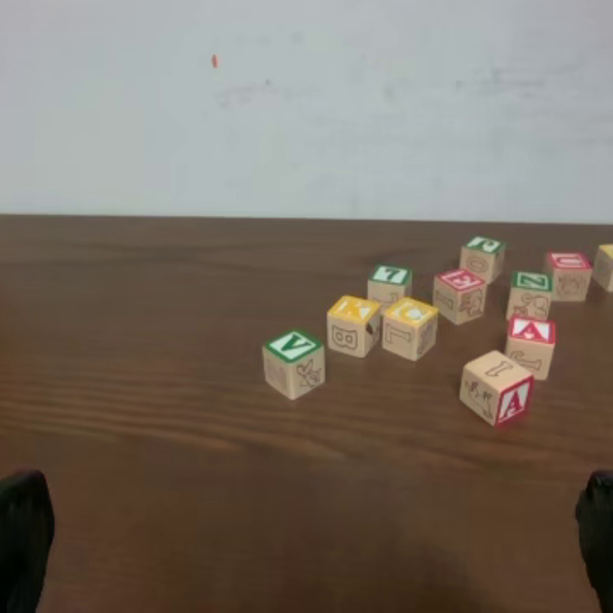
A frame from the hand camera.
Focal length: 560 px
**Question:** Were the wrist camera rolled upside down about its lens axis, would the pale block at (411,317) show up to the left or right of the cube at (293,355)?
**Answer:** Left

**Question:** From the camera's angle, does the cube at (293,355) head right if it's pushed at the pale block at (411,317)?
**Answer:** Yes

